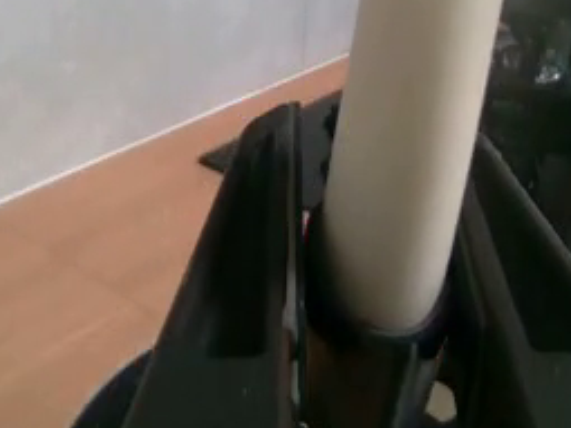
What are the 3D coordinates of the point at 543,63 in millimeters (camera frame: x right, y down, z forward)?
(259, -151, 719)

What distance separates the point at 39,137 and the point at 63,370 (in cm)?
22.8

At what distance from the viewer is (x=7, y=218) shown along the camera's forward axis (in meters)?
0.619

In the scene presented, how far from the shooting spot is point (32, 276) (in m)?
0.562

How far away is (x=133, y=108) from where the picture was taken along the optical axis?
0.689 metres

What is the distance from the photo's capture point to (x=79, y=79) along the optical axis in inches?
24.86

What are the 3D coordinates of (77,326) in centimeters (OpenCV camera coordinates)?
(-14.4, 7.7, 52.1)

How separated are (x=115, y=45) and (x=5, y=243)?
0.193m

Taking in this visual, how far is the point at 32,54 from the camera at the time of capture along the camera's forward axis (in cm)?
59.0

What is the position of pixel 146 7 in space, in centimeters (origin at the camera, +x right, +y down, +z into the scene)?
(-12.4, -18.5, 65.2)

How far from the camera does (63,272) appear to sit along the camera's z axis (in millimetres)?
568

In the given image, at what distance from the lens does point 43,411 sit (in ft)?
1.504

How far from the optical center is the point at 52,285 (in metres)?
0.554

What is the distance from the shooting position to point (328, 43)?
2.887 ft

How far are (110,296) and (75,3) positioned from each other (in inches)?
9.57

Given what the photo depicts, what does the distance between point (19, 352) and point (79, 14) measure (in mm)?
279
